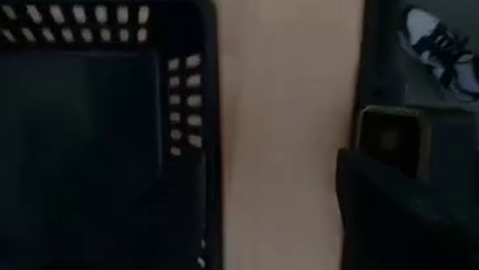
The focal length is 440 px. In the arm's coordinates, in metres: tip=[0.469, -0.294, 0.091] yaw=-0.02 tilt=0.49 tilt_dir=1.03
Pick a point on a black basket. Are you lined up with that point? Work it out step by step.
Black basket: at (11, 102)
Spot straight below the gripper: (210, 150)
Error right in the image ≈ -0.081 m
Error up in the image ≈ 0.019 m
Image right, in the arm's axes = (cos(yaw), sin(yaw)) = (cos(-0.02), sin(-0.02)) = (1.000, -0.020)
Image up, in the arm's axes = (-sin(yaw), cos(yaw)) = (0.020, 1.000)
Move = error right · image right + error up · image up = -0.081 · (1.000, -0.020) + 0.019 · (0.020, 1.000) = (-0.081, 0.021) m
Target = tip + move = (0.469, -0.294) + (-0.081, 0.021) = (0.388, -0.273) m
Distance to move = √((-0.081)² + 0.021²) = 0.084 m
Lined up (within 0.02 m)? 0.084 ≥ 0.02, so no
